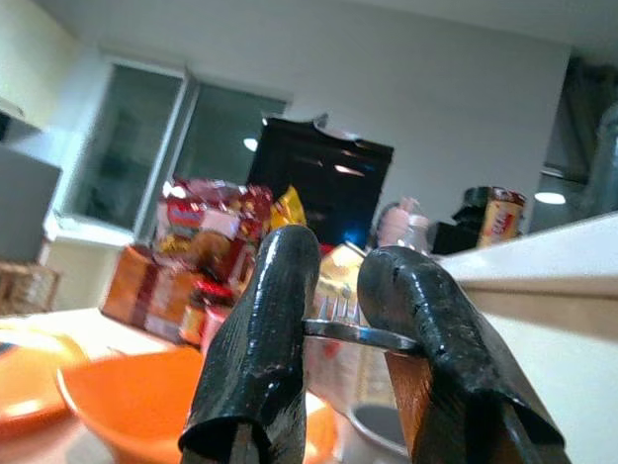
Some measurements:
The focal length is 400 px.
Query: How much more distant from the viewpoint is pixel (69, 434) than the metal fork at pixel (361, 335)? Answer in a sentence.
Result: Pixel (69, 434) is 22.7 centimetres farther back.
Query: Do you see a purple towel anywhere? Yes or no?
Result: no
